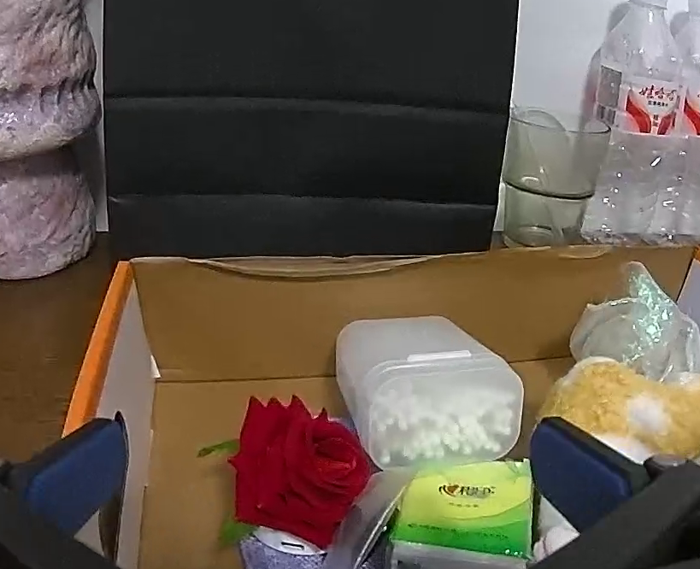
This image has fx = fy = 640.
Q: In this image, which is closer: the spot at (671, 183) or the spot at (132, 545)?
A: That would be the spot at (132, 545).
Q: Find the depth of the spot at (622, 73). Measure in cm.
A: Around 45.0 cm.
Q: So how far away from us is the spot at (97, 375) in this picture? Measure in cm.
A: Approximately 21.4 cm.
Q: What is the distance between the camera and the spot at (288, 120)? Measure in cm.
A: Depth: 38.1 cm.
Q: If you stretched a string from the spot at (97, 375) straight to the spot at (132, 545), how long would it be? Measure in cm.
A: Roughly 6.6 cm.
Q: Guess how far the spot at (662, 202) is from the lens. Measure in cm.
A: Depth: 51.1 cm.
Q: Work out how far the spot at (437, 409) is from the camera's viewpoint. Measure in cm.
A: 24.8 cm from the camera.
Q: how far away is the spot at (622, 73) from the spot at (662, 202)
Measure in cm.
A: ~12.7 cm
